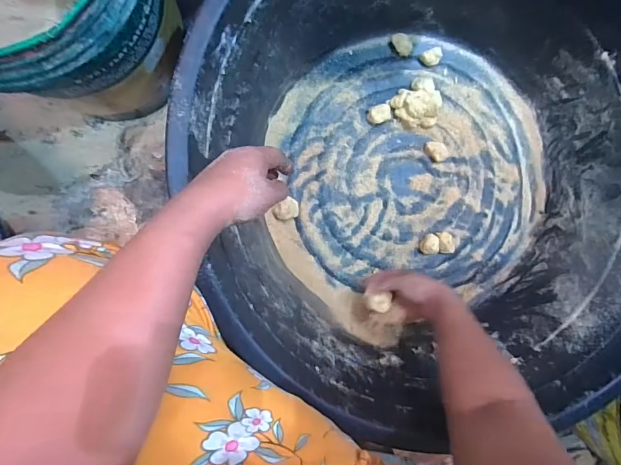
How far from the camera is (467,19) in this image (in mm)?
629

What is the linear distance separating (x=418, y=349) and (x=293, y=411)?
0.331m

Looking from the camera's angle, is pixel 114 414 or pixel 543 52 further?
pixel 543 52

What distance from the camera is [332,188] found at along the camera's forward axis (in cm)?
68.7

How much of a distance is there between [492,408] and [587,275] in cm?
36.7

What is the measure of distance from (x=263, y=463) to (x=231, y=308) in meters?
0.170

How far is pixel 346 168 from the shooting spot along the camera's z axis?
2.246 feet

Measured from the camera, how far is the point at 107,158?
672mm

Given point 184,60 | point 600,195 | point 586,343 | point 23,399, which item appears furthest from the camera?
point 600,195

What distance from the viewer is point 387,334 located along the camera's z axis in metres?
0.631

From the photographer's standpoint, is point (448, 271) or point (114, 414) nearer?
point (114, 414)

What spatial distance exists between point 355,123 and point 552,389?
513 mm

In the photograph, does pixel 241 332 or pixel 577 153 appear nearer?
pixel 241 332

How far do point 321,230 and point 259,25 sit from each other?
343 millimetres

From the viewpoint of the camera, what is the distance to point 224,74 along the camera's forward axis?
0.458 meters

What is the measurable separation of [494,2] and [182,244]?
0.616m

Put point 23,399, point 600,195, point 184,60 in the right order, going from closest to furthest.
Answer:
point 23,399 → point 184,60 → point 600,195

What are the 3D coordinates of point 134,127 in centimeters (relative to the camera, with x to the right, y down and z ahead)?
(-30.2, -18.1, 67.0)

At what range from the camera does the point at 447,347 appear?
47.3 centimetres

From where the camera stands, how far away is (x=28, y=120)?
2.166 feet

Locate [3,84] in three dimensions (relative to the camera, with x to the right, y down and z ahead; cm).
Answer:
(-29.8, -14.4, 38.6)

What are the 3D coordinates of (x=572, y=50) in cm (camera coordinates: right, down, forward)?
(41.6, -29.0, 58.2)

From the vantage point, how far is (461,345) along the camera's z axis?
0.454 m
